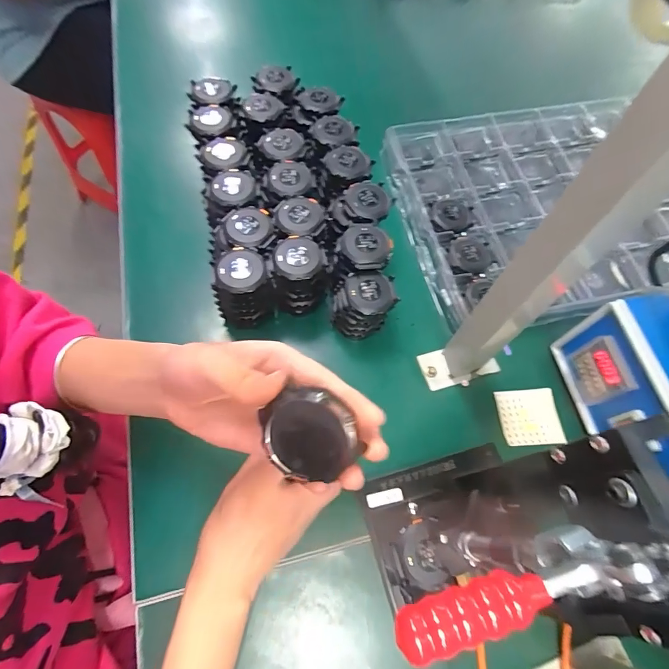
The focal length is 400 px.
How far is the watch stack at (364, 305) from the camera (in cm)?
40.9
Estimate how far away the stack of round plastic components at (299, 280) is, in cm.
40.7
